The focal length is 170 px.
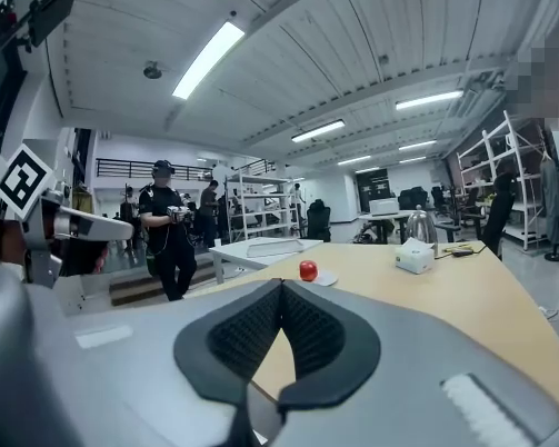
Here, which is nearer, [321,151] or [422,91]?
[422,91]

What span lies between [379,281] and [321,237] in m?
2.637

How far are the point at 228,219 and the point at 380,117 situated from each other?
4271mm

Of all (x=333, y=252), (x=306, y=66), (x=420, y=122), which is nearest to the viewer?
(x=333, y=252)

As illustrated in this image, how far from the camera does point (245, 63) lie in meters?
1.516

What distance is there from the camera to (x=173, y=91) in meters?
1.394

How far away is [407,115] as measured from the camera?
2.840 meters

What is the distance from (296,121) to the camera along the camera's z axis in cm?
296.6

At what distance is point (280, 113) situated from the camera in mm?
2842

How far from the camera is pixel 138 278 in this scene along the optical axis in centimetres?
234.9

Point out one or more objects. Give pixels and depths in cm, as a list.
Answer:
- apple (308, 270): 62.2 cm

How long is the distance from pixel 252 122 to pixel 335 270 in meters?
3.359

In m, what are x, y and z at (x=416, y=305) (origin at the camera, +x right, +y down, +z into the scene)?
(0.357, 0.230, 0.359)

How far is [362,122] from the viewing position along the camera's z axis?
10.941 ft

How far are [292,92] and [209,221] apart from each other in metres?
2.930

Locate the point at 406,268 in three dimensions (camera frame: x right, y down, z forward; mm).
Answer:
(489, 190, 563)

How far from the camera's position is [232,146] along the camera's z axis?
380.2 cm

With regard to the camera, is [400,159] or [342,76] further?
[400,159]
